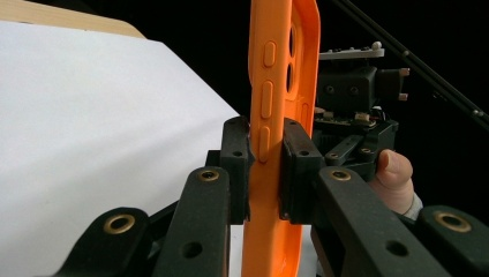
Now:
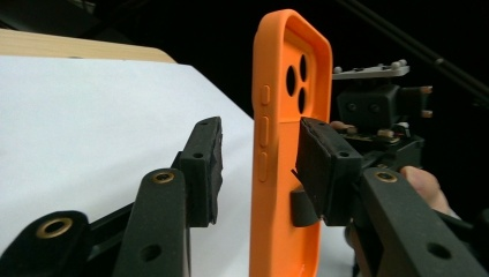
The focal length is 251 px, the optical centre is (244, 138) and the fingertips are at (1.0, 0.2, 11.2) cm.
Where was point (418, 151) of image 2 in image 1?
[393, 135]
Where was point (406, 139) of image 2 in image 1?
[382, 122]
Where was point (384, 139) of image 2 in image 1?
[362, 122]
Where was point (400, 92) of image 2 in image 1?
[378, 75]
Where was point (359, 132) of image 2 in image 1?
[335, 116]
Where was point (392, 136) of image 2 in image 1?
[369, 120]
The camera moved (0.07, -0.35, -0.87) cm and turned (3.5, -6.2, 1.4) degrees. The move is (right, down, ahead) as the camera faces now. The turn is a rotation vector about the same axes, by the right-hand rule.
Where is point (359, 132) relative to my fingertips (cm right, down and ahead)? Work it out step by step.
In image 1: (335, 116)
Lens distortion: small
With the camera's turn undone = (335, 116) rotated by (-3.5, 6.2, -1.4) degrees = (366, 128)
Parallax in x = 366 - 359 = 7 px, too small to triangulate
Estimated depth ~ 21.5 cm
Right of the camera = (x - centre x) * depth / focal length = (359 - 244) * 21.5 / 251 = 9.9 cm
Down from the camera = (y - centre y) * depth / focal length = (132 - 138) * 21.5 / 251 = -0.5 cm
From the fingertips = (right, down, depth) - fingertips = (9.9, -0.5, 21.5) - (1.0, 0.2, 11.2) = (8.9, -0.7, 10.3) cm
Between the fingers? no
